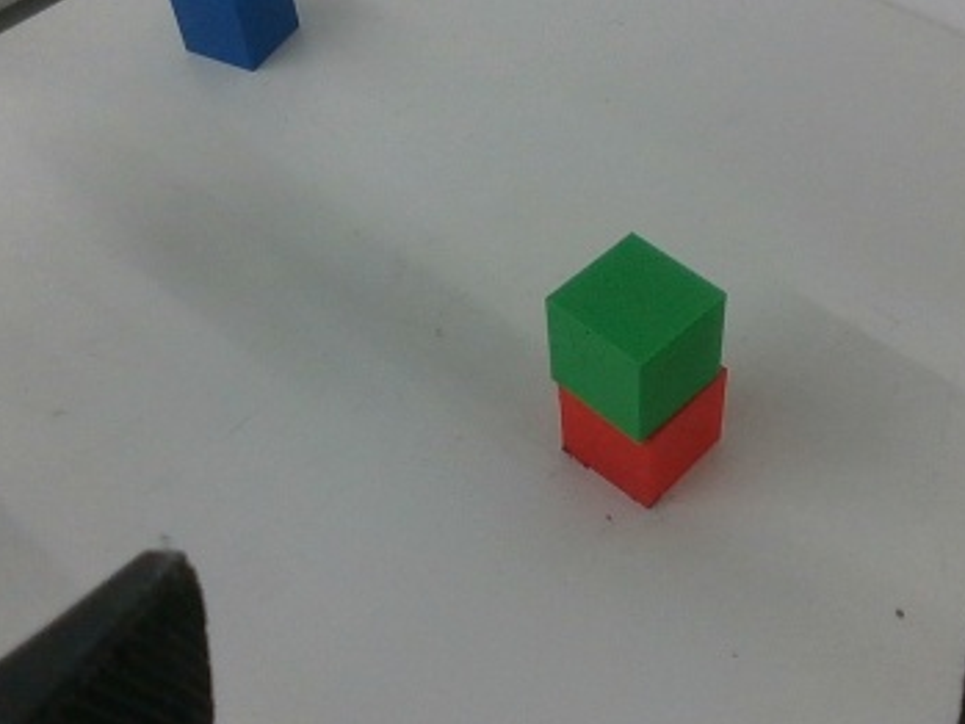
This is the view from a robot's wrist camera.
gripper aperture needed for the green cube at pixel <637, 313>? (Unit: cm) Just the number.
6.8

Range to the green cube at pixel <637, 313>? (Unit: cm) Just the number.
47.0

